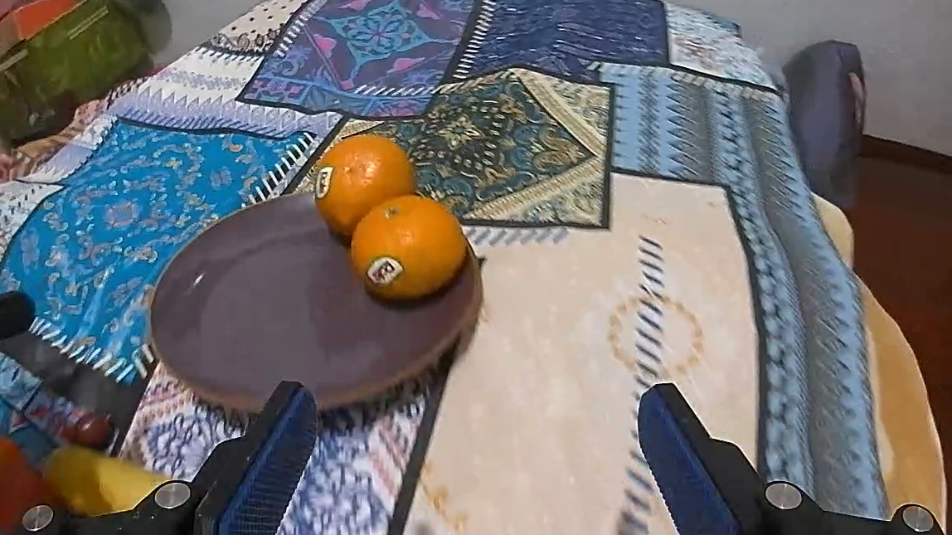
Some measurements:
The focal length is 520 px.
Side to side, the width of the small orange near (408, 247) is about 5.8 cm.
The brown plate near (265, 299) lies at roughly 28.5 cm from the camera.
